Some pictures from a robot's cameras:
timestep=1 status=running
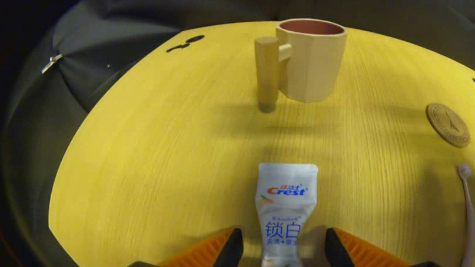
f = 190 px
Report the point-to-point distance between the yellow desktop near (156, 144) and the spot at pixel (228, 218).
14.1cm

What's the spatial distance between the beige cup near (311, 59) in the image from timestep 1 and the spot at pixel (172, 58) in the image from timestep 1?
36.5cm

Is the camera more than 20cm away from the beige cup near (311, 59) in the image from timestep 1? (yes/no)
no

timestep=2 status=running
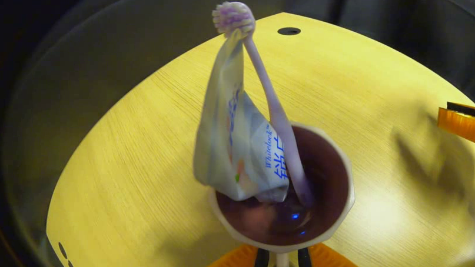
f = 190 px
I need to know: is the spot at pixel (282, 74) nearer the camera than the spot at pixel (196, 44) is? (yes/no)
yes

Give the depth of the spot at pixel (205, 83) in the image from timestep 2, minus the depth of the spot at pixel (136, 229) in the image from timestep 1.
15.0cm

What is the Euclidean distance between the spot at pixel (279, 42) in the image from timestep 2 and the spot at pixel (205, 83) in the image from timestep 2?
17.7cm

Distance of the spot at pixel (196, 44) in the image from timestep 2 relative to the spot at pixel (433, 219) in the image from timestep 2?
53.5cm

